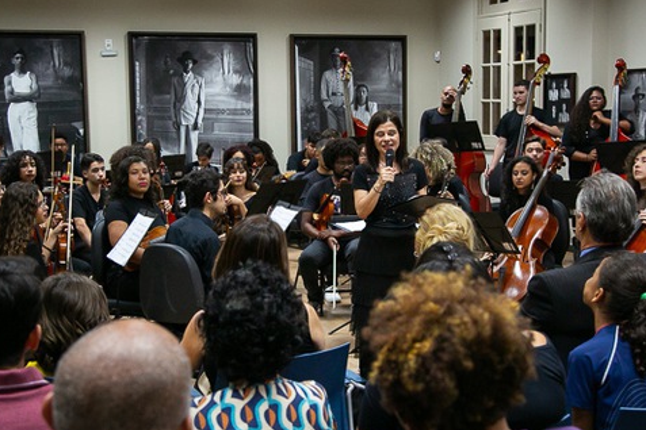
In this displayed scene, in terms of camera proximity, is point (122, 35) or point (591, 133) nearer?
point (591, 133)

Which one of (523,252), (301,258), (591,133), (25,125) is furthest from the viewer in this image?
(25,125)

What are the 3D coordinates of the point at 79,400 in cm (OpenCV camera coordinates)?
(-32, 24, 119)

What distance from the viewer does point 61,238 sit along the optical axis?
565 cm

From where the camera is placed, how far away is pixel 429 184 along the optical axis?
543cm

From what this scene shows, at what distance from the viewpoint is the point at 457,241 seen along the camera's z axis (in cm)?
334

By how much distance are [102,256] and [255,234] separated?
212 cm

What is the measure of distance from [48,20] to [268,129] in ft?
9.90

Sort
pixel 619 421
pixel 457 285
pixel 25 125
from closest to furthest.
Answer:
1. pixel 457 285
2. pixel 619 421
3. pixel 25 125

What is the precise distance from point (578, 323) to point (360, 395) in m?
0.76

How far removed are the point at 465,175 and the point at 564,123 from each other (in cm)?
226

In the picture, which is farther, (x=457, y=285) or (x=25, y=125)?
(x=25, y=125)

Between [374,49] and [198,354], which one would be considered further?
[374,49]

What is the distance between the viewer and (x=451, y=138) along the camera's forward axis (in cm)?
858

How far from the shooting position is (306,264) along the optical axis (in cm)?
671

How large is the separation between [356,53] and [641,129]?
4.41 m

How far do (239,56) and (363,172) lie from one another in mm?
7272

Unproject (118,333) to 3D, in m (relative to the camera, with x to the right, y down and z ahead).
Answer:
(-0.28, 0.16, 1.26)

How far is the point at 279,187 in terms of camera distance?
247 inches

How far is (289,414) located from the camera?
6.90ft

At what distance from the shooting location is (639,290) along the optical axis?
2.43m

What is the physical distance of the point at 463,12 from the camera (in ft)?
39.9

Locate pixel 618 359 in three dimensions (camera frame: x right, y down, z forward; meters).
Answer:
(0.77, 0.38, 2.41)
